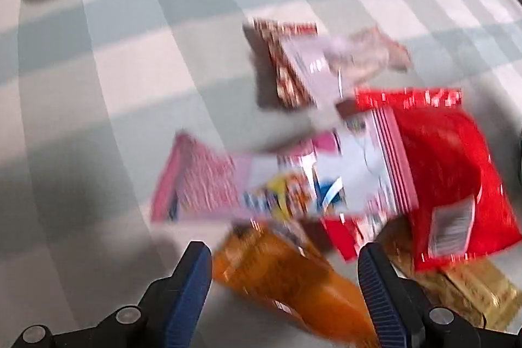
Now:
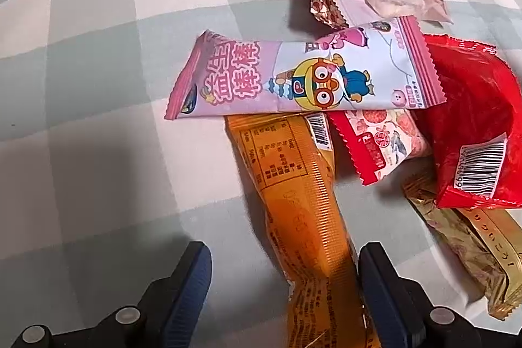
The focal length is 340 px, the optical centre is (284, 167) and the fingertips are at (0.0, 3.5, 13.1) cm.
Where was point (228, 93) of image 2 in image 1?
[206, 206]
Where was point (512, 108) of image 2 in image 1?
[478, 168]
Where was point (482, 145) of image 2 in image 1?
[452, 209]
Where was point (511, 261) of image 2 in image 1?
[488, 300]
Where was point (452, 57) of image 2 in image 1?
[419, 122]
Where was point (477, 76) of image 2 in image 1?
[444, 140]
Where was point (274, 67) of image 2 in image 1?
[248, 181]
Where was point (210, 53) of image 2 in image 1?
[187, 163]
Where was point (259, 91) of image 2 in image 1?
[235, 204]
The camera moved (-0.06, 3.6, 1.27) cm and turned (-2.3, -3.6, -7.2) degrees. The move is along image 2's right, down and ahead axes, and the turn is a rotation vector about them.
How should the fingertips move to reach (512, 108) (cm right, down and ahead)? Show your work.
Same point in image 1: (478, 168)
Lens distortion: too large to triangulate
Depth ≈ 13.9 cm
Right of the camera ≈ 11.4 cm
Down from the camera ≈ -2.9 cm
Offset = (right, down, depth) - fingertips = (11.4, -2.9, 13.9) - (0.0, 3.5, 13.1) = (11.4, -6.4, 0.8) cm
Between the fingers? no
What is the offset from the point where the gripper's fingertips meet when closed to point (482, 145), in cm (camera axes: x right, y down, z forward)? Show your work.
Same point in image 1: (452, 209)
Lens distortion: too large to triangulate
Depth ≈ 14.4 cm
Right of the camera ≈ 9.6 cm
Down from the camera ≈ -1.1 cm
Offset = (right, down, depth) - fingertips = (9.6, -1.1, 14.4) - (0.0, 3.5, 13.1) = (9.6, -4.6, 1.3) cm
Between the fingers? no
